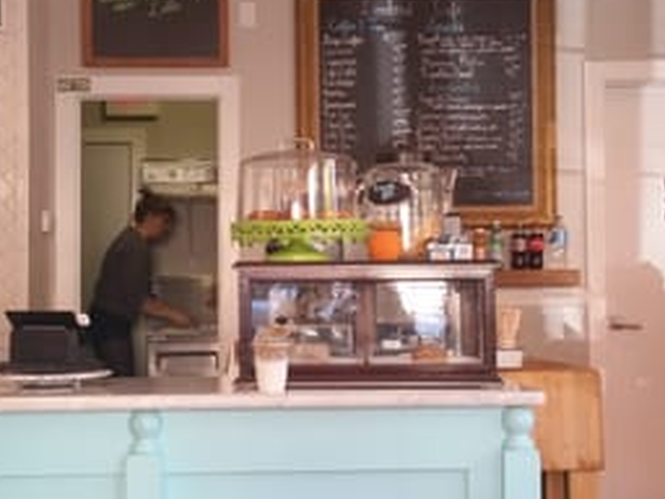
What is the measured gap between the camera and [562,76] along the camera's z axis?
5.24m

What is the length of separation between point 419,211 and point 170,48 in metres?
2.51

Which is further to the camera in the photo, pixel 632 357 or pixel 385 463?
pixel 632 357

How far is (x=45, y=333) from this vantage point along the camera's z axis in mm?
2655

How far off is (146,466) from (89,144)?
4253mm

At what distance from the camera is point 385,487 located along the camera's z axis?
2.57 meters

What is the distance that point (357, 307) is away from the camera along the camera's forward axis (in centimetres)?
269

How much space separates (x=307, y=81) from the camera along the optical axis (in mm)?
5127

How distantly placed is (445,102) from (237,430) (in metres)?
2.96

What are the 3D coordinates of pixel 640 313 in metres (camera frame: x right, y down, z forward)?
(1.38, 0.29, 5.34)

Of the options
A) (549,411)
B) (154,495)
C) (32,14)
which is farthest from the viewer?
(32,14)

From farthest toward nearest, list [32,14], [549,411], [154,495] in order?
[32,14] → [549,411] → [154,495]

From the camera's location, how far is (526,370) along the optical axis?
3.44 metres

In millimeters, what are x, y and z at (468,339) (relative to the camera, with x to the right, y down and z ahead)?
(313, 206, 2724)

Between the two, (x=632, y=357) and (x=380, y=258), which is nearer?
(x=380, y=258)

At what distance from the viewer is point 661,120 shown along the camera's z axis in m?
5.39

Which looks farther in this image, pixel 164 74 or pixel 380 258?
pixel 164 74

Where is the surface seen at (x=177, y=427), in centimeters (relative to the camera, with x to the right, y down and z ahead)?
(-33, 38, 249)

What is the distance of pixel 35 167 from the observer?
4.71 meters

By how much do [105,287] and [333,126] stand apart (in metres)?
1.23

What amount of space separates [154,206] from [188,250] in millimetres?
1151

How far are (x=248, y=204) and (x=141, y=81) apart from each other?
7.04ft

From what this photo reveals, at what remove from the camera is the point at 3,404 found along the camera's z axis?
2427mm
